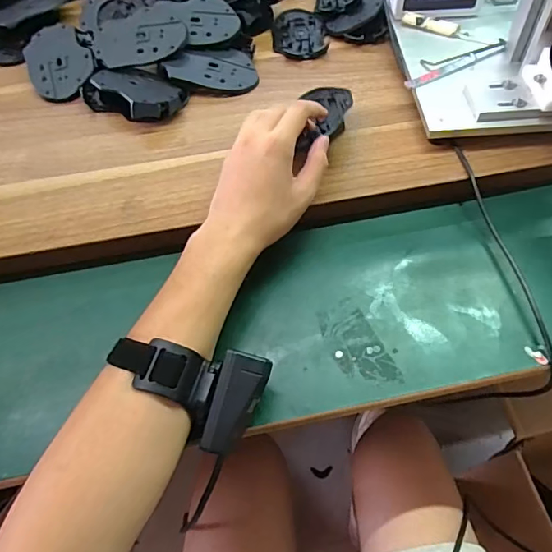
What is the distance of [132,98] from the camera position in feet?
1.602

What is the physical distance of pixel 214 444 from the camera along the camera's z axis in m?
0.321

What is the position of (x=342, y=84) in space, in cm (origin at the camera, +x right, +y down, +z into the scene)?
(7.8, -22.7, 53.5)

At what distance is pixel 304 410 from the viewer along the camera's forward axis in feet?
1.189

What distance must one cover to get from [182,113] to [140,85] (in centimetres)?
5.9

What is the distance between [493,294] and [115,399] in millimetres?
316

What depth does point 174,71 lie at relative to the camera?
20.80 inches

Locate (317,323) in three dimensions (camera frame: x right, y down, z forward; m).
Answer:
(0.036, 0.040, 0.397)

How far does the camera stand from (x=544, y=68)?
44.6 cm

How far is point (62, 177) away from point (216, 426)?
304 millimetres

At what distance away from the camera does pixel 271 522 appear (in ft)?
1.631

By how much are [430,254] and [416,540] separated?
27.1 centimetres

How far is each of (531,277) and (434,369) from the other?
0.136m

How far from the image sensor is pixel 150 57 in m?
0.537

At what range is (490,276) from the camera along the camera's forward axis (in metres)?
0.414

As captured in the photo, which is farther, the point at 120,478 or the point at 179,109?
the point at 179,109

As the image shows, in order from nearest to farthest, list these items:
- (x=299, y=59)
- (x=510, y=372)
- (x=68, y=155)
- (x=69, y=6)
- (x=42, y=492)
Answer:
(x=42, y=492), (x=510, y=372), (x=68, y=155), (x=299, y=59), (x=69, y=6)

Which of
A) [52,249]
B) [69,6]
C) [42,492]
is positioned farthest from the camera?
[69,6]

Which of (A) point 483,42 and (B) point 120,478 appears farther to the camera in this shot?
(A) point 483,42

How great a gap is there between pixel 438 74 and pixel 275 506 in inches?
19.54

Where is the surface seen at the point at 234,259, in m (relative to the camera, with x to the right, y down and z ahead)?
(-0.032, -0.013, 0.363)

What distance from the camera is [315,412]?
0.361 meters

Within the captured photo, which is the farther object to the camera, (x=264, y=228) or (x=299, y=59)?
(x=299, y=59)
